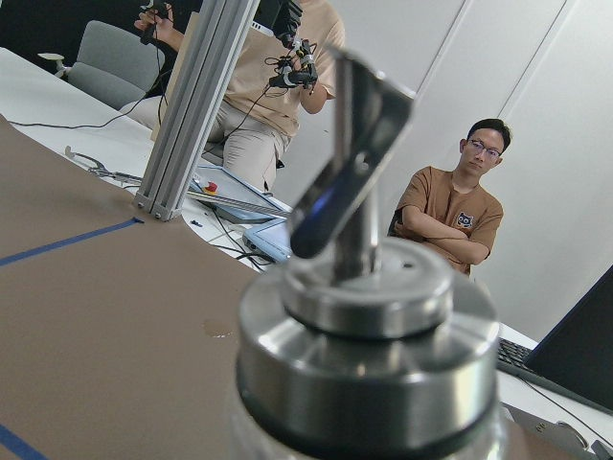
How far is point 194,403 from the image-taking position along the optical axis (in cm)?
39.5

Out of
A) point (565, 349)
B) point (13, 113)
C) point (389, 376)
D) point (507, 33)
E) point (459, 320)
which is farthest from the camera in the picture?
point (507, 33)

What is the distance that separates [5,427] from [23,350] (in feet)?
0.253

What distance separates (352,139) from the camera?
0.145 meters

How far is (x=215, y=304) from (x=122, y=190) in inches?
11.14

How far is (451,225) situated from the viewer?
2009 millimetres

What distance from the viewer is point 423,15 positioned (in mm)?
2233

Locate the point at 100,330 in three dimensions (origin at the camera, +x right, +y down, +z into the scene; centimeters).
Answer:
(-19.9, 9.7, 42.4)

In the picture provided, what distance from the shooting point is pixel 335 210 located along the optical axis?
0.485 feet

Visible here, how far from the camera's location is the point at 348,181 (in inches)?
5.77

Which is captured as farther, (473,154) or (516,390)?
(473,154)

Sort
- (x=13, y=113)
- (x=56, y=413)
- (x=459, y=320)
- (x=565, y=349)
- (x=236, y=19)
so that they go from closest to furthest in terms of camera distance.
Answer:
(x=459, y=320), (x=56, y=413), (x=236, y=19), (x=565, y=349), (x=13, y=113)

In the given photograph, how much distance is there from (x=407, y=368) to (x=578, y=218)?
2.498 m

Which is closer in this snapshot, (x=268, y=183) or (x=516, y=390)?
(x=516, y=390)

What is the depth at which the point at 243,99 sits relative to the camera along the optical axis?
1.693 meters

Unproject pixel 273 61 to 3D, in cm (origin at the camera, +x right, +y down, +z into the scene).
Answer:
(-13.1, -63.8, 169.6)

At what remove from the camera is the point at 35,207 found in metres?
0.562

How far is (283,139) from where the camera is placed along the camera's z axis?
177.1cm

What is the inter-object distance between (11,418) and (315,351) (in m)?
0.284

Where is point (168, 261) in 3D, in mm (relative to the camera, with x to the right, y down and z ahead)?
(-184, 43, 585)

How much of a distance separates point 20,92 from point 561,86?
2.247 metres

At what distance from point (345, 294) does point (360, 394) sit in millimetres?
32

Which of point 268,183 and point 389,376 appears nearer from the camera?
point 389,376
